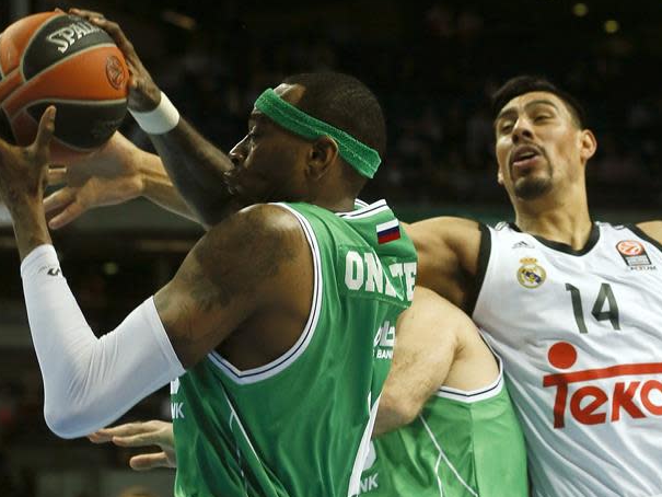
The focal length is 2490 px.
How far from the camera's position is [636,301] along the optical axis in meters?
7.88

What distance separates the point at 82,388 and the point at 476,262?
133 inches

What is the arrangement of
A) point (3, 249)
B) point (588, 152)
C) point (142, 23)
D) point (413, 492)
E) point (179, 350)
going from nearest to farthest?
point (179, 350), point (413, 492), point (588, 152), point (3, 249), point (142, 23)

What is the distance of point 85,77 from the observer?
5327 millimetres

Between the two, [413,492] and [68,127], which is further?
[413,492]

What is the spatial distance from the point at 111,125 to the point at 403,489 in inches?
71.1

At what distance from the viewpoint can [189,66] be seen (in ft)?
113

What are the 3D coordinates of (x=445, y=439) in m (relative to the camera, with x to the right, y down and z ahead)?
(0.33, 0.54, 7.04)

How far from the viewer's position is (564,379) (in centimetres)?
755

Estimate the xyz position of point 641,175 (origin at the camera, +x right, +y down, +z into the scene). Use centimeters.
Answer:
(409, -96, 3270)

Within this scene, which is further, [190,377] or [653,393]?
[653,393]

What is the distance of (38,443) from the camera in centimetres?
3076

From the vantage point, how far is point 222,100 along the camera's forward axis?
3255cm

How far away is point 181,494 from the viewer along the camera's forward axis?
5.09 meters

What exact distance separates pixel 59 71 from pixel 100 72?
0.37 ft

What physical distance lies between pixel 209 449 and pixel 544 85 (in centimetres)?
366

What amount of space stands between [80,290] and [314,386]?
31.1m

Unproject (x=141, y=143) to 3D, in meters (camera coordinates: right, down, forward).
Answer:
(-1.26, -0.70, 16.59)

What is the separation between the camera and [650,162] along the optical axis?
33.7m

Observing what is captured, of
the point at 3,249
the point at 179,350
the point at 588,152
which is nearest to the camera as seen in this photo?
the point at 179,350

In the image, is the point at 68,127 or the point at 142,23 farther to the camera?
the point at 142,23

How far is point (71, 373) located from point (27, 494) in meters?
24.7

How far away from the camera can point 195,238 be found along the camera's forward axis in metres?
31.8
